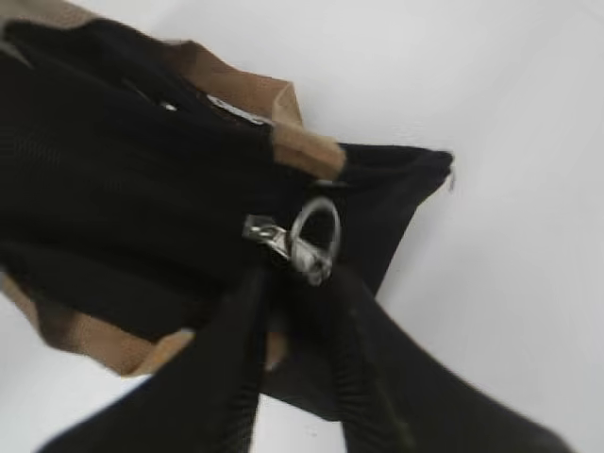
The spot at (x=475, y=422) appears at a camera distance of 2.4 in.
The spot at (x=308, y=99) appears at a camera distance of 14.2 in.
The spot at (x=295, y=415) appears at a camera distance of 12.8 in.
The spot at (x=67, y=371) appears at a camera distance of 13.1 in.
The spot at (x=588, y=356) appears at a camera distance of 12.9 in.
The spot at (x=179, y=388) appears at a camera distance of 2.8 in.
In the real scene, the spot at (x=339, y=44) and the spot at (x=588, y=356) are separated by 11.5 in, point to point.
The camera is separated from the spot at (x=339, y=44) by 14.5 in.
